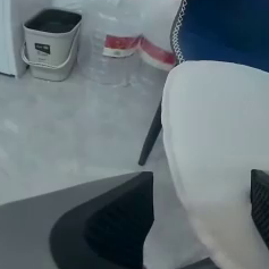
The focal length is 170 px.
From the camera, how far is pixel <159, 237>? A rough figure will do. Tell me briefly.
It's about 566 millimetres away.
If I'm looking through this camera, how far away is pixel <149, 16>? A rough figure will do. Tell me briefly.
Close to 583 millimetres.
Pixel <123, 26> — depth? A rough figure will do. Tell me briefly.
Looks like 594 millimetres.
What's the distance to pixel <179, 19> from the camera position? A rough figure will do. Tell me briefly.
The camera is 285 millimetres from pixel <179, 19>.
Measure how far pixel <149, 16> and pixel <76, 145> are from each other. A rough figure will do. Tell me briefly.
Close to 556 millimetres.
